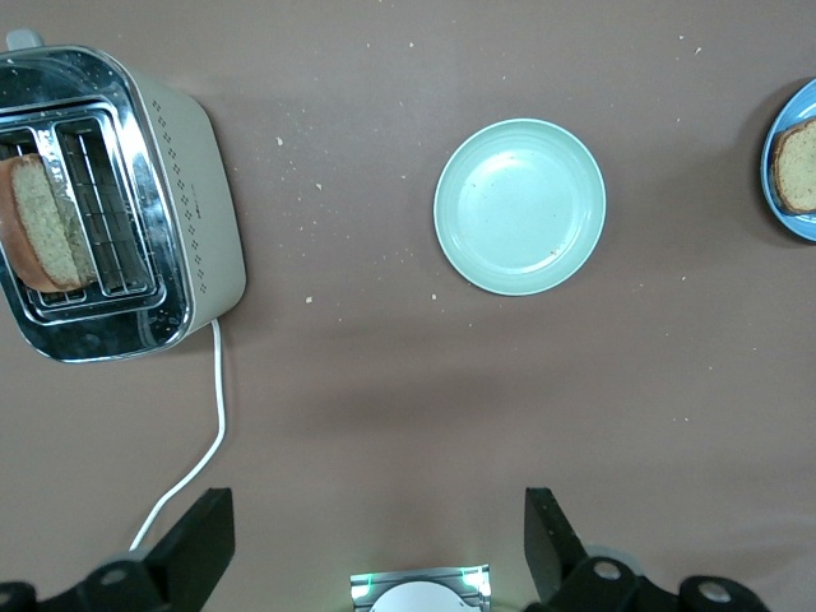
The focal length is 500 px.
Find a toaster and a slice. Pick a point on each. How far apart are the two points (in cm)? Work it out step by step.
Toaster: at (125, 145), depth ≈ 38.3 cm
Slice: at (41, 228), depth ≈ 36.4 cm
Gap across the image ≈ 8.5 cm
Depth gap = 38.3 − 36.4 = 1.9 cm
Distance = √(gap across the image² + depth gap²) = √(8.5² + 1.9²) = 8.7 cm
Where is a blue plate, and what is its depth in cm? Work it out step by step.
Pixel: (519, 204)
Edges: (519, 119), (519, 295)
Apparent size = 295 − 119 = 176 px
Actual size ≈ 19.8 cm
Distance = focal length × actual size / apparent size = 500 × 19.8 / 176 = 56.2 cm
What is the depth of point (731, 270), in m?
0.61
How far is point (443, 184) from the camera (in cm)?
55.6
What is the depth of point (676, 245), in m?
0.60
